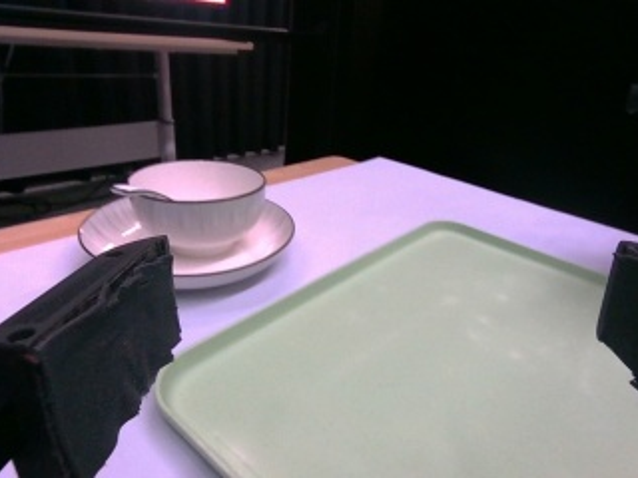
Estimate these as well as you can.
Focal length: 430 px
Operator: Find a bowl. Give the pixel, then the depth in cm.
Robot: column 196, row 206, 34 centimetres
